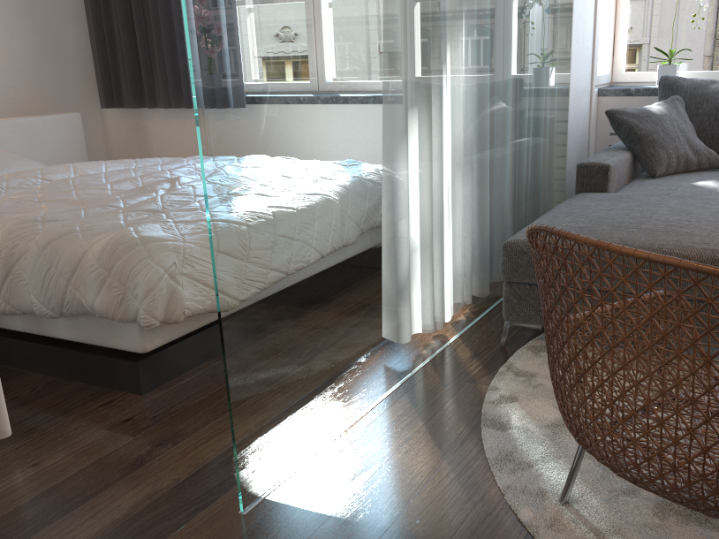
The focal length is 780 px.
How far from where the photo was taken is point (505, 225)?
11.1ft

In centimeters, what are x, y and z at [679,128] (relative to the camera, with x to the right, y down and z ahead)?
(158, -69, 386)

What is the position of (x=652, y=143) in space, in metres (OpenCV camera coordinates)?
(1.41, -0.60, 3.77)

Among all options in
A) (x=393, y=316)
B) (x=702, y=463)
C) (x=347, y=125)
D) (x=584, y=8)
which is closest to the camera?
(x=702, y=463)

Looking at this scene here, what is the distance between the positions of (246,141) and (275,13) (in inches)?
12.0

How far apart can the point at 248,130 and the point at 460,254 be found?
4.45 feet

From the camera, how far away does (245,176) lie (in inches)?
70.2

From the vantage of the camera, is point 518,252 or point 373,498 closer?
point 373,498

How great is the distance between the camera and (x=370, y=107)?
88.6 inches

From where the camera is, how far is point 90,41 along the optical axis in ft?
17.5

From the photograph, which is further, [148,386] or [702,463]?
[148,386]

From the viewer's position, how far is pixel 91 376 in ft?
8.88

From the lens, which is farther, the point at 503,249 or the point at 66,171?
the point at 66,171

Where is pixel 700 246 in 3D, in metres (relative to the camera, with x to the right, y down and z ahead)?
(1.11, -0.07, 2.51)

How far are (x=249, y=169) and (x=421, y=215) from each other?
3.10 ft

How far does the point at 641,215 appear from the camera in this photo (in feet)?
9.54

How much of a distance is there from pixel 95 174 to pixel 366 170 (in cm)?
179

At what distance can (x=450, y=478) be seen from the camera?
1.98 m

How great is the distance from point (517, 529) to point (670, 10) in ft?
202

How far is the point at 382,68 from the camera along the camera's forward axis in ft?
7.53

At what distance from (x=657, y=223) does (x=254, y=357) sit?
1.64m

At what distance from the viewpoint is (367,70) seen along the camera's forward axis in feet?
7.27

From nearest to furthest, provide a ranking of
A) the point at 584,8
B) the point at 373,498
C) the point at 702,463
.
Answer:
1. the point at 702,463
2. the point at 373,498
3. the point at 584,8
